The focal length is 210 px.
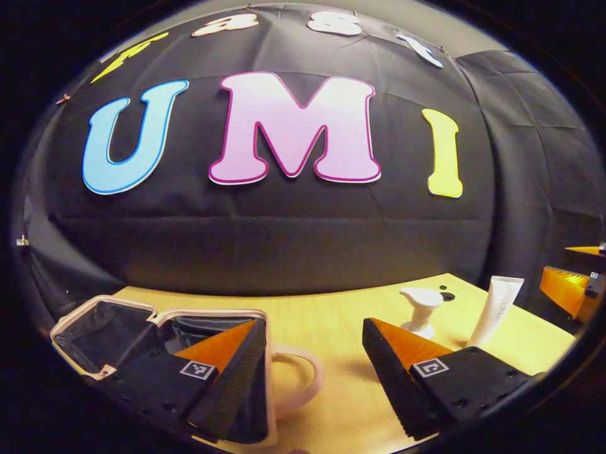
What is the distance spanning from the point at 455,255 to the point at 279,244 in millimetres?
574

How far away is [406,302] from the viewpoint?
44.0cm

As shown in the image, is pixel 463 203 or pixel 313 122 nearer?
pixel 313 122

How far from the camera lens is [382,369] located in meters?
0.078

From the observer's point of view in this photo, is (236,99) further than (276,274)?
No

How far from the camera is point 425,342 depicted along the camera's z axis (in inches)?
3.17

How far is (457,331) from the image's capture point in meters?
0.278

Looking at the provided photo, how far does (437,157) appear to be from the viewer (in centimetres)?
43.6

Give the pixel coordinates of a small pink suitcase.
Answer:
(97,334)

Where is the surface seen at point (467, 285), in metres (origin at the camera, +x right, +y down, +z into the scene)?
(0.513, 0.209, 0.458)

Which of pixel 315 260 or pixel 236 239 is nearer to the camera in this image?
pixel 236 239

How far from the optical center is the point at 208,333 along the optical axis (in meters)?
0.302

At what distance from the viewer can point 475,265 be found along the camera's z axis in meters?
0.571

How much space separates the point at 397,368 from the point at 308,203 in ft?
1.222

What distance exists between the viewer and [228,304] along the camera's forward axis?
18.60 inches

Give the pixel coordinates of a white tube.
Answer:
[499,309]

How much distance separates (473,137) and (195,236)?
923mm

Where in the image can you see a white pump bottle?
[421,309]

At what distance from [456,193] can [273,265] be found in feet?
1.842

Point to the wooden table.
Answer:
(338, 403)

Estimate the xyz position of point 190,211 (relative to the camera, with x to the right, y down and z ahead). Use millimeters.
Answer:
(-231, -37, 375)
